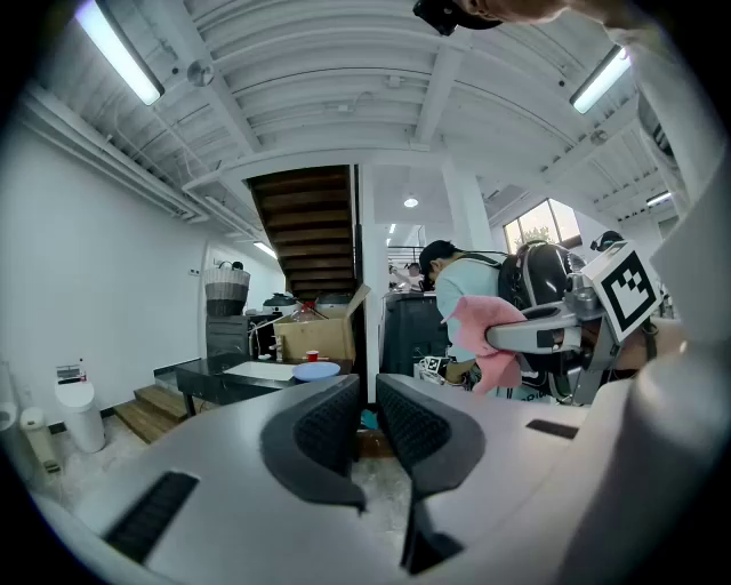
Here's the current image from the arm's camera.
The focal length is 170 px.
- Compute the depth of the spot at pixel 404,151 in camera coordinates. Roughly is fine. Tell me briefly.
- The estimated depth of the spot at pixel 404,151 from the camera is 1.34 meters.
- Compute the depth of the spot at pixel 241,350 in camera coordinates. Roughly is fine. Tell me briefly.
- The estimated depth of the spot at pixel 241,350 from the camera is 1.22 meters.
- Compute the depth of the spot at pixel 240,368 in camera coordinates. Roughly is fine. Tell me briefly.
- The estimated depth of the spot at pixel 240,368 from the camera is 0.84 meters.
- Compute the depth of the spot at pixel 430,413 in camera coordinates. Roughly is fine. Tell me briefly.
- The estimated depth of the spot at pixel 430,413 from the camera is 0.06 meters.
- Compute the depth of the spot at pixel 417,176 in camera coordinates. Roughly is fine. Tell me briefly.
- The estimated depth of the spot at pixel 417,176 from the camera is 2.09 meters.
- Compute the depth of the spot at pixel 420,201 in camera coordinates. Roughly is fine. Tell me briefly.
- The estimated depth of the spot at pixel 420,201 from the camera is 2.68 meters.
